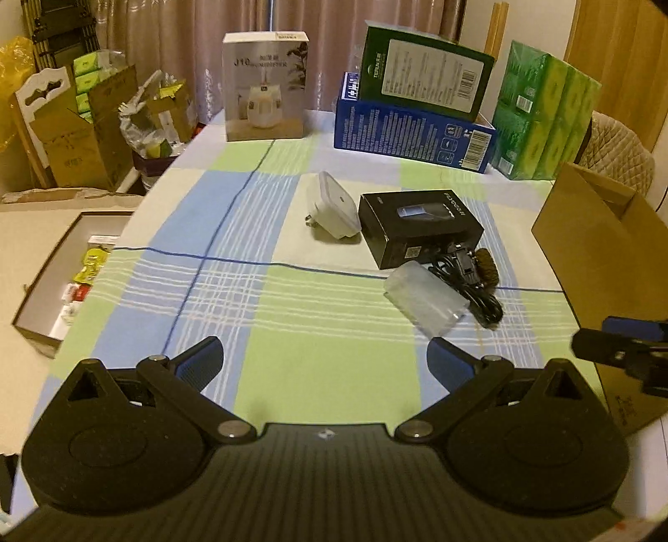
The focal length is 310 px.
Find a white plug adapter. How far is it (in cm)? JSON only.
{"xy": [331, 208], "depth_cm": 30.8}
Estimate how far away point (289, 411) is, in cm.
21.6
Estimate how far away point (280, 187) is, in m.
0.408
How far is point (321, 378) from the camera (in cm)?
23.8
